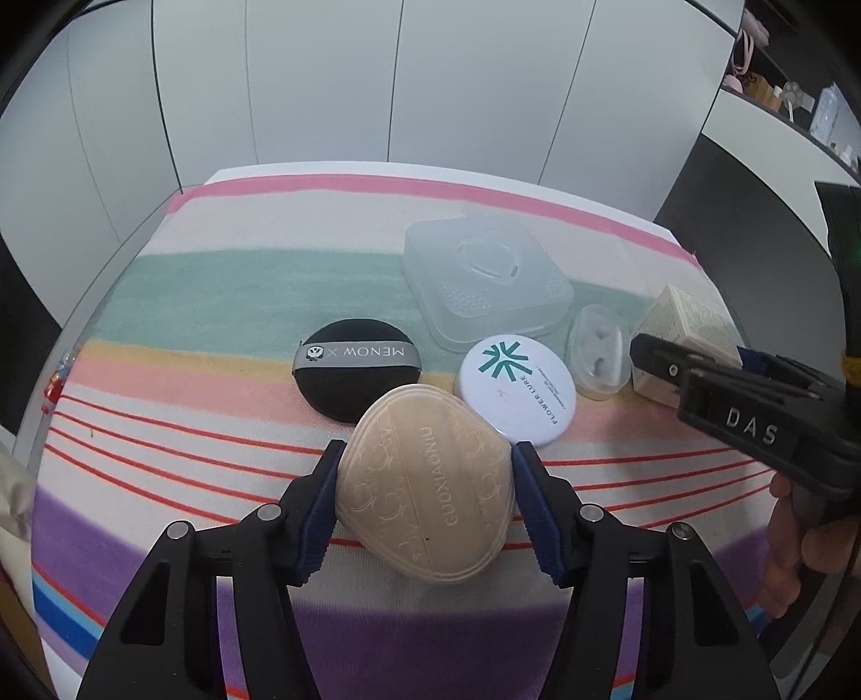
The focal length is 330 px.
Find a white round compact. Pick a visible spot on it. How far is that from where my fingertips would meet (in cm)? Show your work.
Where the fingertips would meet: at (427, 450), depth ≈ 13.1 cm
White round compact: at (517, 388), depth ≈ 13.9 cm
Ahead = object depth - fingertip depth = 13.9 - 13.1 = 0.8 cm
Right of the fingertips ≈ 3.9 cm
Down from the fingertips ≈ -2.4 cm
Straight-line distance = √(ahead² + right² + down²) = √(0.8² + 3.9² + (-2.4)²) = 4.6 cm
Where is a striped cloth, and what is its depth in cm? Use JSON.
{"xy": [216, 302], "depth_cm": 16.5}
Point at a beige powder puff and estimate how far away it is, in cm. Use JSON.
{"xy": [425, 485], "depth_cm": 10.3}
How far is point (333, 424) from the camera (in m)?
0.14
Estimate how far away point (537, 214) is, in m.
0.26
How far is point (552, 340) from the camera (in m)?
0.18
